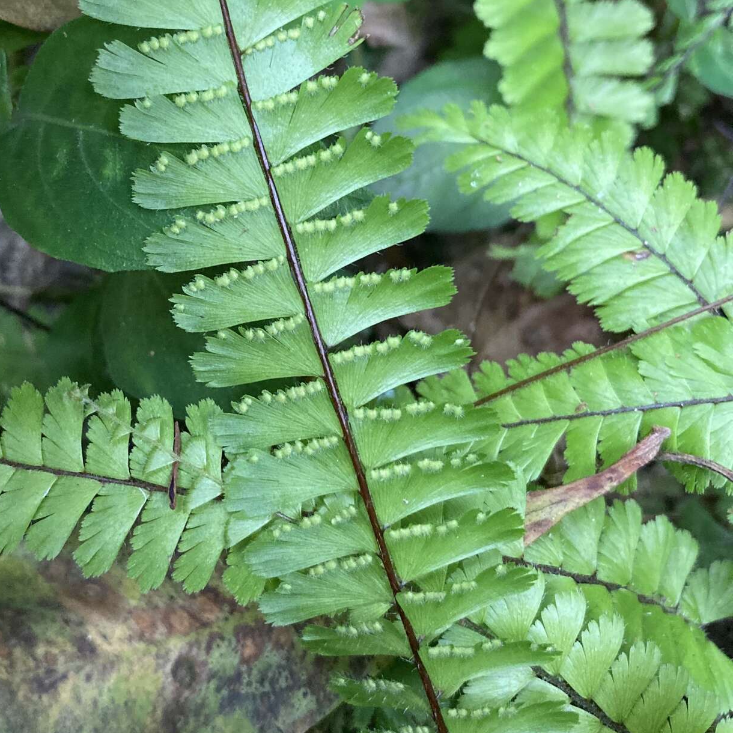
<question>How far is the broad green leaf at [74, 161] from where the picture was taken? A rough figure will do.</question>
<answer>14 centimetres.</answer>
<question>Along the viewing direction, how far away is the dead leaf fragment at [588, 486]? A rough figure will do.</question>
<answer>15 centimetres.</answer>
